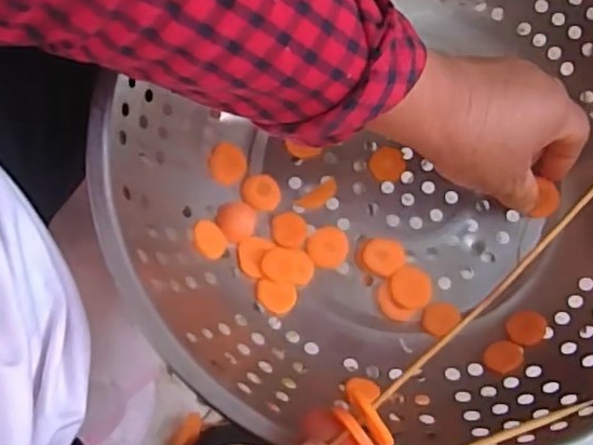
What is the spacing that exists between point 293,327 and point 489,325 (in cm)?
11.6

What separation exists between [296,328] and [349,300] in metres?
0.038

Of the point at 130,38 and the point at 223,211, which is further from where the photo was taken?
the point at 223,211

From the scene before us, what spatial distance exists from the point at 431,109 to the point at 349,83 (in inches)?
1.98

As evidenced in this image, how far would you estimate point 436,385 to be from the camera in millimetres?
365

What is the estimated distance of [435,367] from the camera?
14.73 inches

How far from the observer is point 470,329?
38.7 cm

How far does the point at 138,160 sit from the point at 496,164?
0.630ft

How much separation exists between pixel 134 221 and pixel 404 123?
0.146 meters

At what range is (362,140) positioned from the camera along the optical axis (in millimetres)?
422

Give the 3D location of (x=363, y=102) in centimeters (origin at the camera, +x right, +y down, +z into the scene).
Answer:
(3.0, -5.5, 28.9)

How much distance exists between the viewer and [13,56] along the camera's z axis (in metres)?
0.474

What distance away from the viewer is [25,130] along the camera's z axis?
1.603ft

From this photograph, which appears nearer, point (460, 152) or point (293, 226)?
point (460, 152)

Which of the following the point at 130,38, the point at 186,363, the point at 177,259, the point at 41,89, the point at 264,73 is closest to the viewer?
the point at 130,38

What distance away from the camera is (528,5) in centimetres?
40.7

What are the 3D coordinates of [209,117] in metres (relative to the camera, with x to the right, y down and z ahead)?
(-0.055, -0.067, 0.408)

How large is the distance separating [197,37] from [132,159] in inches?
4.70

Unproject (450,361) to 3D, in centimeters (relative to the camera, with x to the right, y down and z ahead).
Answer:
(8.9, 8.0, 37.6)

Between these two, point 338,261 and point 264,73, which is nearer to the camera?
point 264,73

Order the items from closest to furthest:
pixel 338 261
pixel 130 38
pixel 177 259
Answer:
1. pixel 130 38
2. pixel 177 259
3. pixel 338 261

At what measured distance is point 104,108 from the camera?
333mm

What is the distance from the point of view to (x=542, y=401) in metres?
0.332
